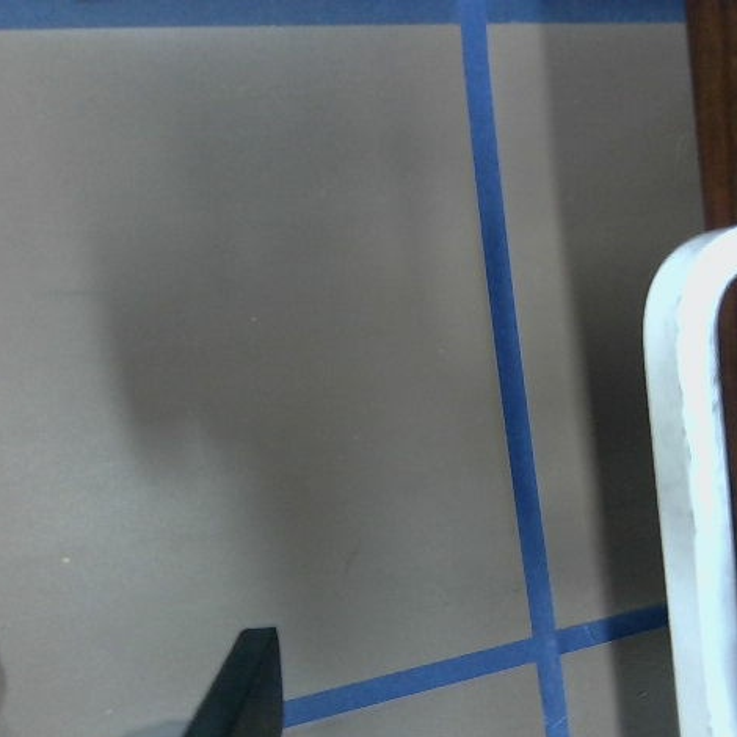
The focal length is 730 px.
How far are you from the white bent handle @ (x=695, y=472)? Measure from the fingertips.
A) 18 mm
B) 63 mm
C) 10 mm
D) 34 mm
B)
